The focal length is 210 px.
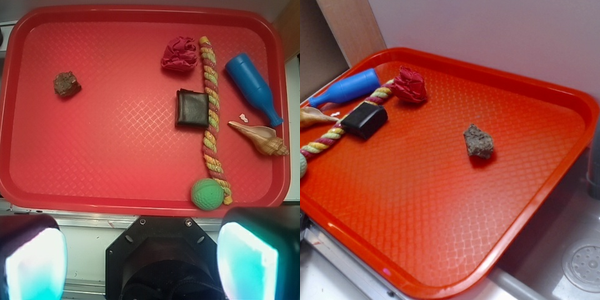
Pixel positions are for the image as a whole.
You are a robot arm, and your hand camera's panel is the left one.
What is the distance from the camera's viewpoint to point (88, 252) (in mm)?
278

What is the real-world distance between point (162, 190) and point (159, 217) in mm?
37

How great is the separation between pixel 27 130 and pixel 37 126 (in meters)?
0.015

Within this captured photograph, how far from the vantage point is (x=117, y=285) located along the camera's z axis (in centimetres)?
26.5

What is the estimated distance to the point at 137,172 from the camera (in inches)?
11.47

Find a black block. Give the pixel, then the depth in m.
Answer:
(192, 109), 0.282 m

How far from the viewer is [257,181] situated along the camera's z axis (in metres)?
0.298

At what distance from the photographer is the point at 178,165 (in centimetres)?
29.5

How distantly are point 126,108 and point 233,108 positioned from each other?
0.155 meters

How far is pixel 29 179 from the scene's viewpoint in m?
0.281

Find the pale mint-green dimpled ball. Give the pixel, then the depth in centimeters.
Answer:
(207, 193), 26.8 centimeters

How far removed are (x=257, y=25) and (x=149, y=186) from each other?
297 millimetres

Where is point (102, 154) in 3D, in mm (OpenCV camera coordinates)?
(-67, 7, 291)

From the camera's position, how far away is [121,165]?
291 mm

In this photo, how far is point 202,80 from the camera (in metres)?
0.308

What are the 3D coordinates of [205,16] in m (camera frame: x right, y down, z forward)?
(0.086, -0.202, 0.309)
